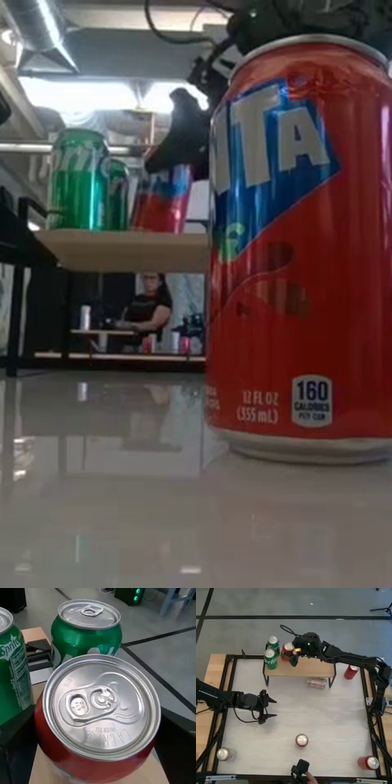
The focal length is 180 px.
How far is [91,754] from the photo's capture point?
7.1 centimetres

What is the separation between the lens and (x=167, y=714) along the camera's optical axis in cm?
9.5

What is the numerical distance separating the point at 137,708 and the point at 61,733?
36 millimetres

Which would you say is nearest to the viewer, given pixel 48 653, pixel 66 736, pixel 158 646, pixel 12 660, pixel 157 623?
pixel 66 736

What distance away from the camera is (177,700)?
5.465 feet

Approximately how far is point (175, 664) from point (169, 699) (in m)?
0.588

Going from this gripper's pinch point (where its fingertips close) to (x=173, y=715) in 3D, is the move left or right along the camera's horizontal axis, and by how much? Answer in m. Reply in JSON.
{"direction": "right", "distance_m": 0.040}

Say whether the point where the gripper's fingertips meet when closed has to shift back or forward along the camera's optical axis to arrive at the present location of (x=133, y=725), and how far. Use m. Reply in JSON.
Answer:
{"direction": "back", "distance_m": 0.029}

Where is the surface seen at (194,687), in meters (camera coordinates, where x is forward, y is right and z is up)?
(1.850, 0.942, -0.013)

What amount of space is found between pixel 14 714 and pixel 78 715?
10.9cm

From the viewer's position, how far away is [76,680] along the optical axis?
0.086m

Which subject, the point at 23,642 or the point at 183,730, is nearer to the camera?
the point at 183,730

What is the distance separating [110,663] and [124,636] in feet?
7.692

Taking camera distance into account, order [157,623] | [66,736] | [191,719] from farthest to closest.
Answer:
[157,623], [191,719], [66,736]

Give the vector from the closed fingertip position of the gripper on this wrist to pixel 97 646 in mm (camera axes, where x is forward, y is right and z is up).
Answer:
(29, 1, 49)

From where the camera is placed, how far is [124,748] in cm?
7.5

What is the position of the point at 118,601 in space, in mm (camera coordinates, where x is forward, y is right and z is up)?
(3108, 345, 1474)

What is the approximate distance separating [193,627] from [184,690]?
4.940 feet

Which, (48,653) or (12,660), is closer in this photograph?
(12,660)

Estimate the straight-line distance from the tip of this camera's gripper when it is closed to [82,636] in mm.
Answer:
63

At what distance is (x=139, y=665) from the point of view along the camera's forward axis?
1.958 metres

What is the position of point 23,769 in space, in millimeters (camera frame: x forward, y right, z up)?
(73, -33, -36)

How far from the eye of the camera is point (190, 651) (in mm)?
2316

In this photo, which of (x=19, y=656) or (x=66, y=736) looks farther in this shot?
(x=19, y=656)

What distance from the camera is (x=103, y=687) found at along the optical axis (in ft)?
0.281

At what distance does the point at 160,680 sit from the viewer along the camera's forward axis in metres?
1.831
